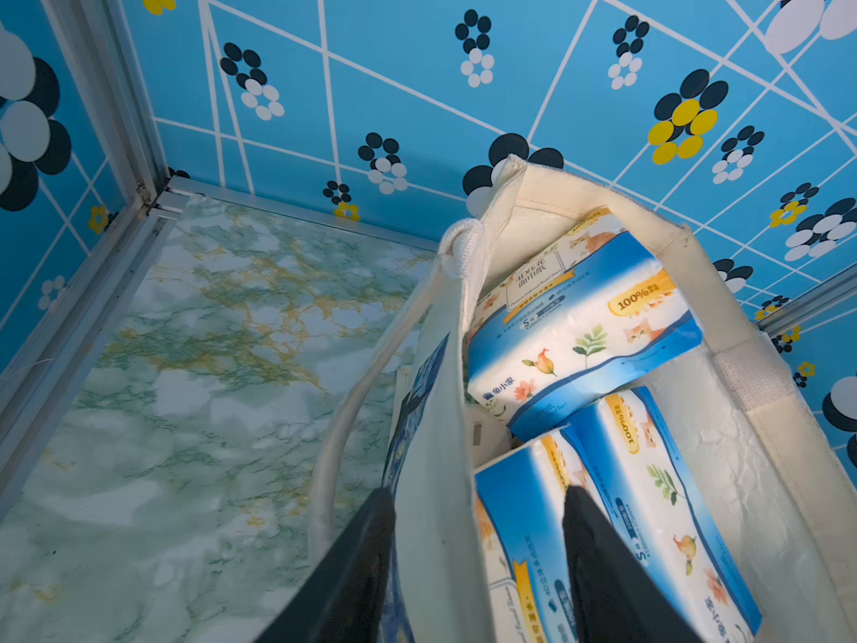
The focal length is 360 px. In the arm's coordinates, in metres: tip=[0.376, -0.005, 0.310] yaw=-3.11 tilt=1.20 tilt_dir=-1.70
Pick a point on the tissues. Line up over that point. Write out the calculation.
Tissues: at (580, 329)
Where the gripper would land: (338, 586)
Error right in the picture ≈ 0.082 m
Error up in the picture ≈ 0.099 m
Picture right, in the arm's axes = (cos(yaw), sin(yaw)) = (cos(-3.11), sin(-3.11)) = (-1.000, -0.032)
Picture up, in the arm's axes = (-sin(yaw), cos(yaw)) = (0.032, -1.000)
Move = error right * picture right + error up * picture up = 0.082 * (-1.000, -0.032) + 0.099 * (0.032, -1.000) = (-0.079, -0.102) m
Target = tip + move = (0.376, -0.005) + (-0.079, -0.102) = (0.297, -0.107) m
Distance to move = sqrt((-0.079)^2 + (-0.102)^2) = 0.129 m
Lined up before the move (within 0.02 m)? 0.129 >= 0.02, so no
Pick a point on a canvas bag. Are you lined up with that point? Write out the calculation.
Canvas bag: at (564, 193)
Where the gripper would land: (338, 586)
Error right in the picture ≈ 0.070 m
Error up in the picture ≈ 0.183 m
Picture right, in the arm's axes = (cos(yaw), sin(yaw)) = (cos(-3.11), sin(-3.11)) = (-1.000, -0.032)
Picture up, in the arm's axes = (-sin(yaw), cos(yaw)) = (0.032, -1.000)
Move = error right * picture right + error up * picture up = 0.070 * (-1.000, -0.032) + 0.183 * (0.032, -1.000) = (-0.064, -0.185) m
Target = tip + move = (0.376, -0.005) + (-0.064, -0.185) = (0.312, -0.190) m
Distance to move = sqrt((-0.064)^2 + (-0.185)^2) = 0.196 m
Lined up (within 0.02 m)? 0.196 >= 0.02, so no
